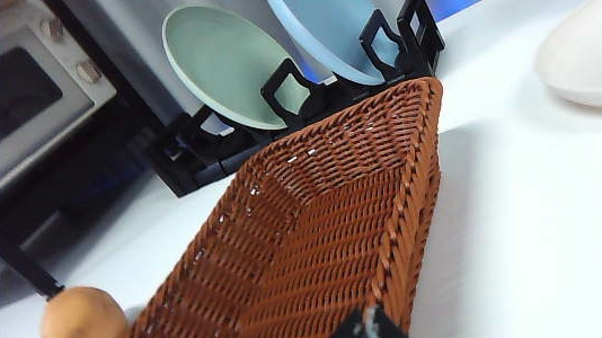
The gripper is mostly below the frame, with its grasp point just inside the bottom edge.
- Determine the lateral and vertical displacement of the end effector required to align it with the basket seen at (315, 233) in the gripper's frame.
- Left: 41 mm, down: 83 mm.
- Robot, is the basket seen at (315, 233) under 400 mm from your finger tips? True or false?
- True.
